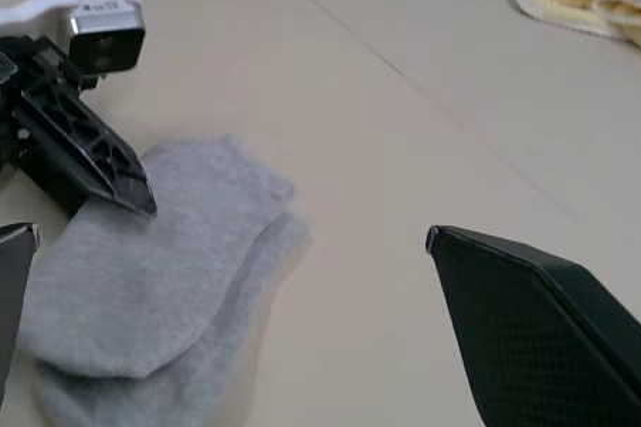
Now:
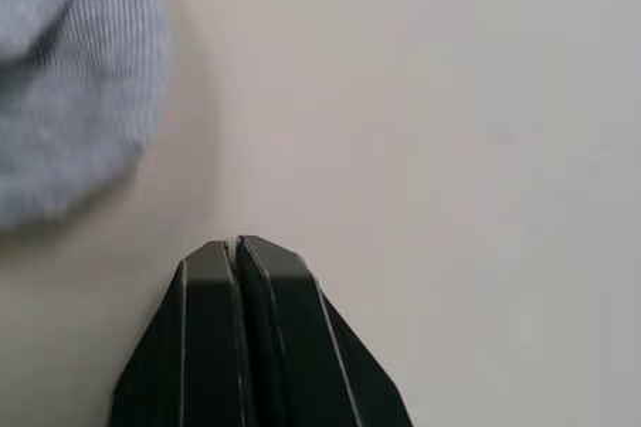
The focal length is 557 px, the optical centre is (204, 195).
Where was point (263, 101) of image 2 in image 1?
[284, 409]
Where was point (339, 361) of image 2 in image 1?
on the gripper
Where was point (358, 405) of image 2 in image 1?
on the gripper
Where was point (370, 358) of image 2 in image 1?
on the gripper
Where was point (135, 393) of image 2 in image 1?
on the gripper
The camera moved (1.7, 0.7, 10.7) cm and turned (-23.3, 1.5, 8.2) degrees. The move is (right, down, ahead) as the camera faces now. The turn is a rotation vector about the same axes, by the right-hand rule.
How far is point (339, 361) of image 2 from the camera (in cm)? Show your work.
In image 1: it moves with the camera, so can't triangulate
Estimated depth ≈ 6.4 cm
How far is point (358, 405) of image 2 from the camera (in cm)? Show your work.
In image 1: it moves with the camera, so can't triangulate
Estimated depth ≈ 6.0 cm
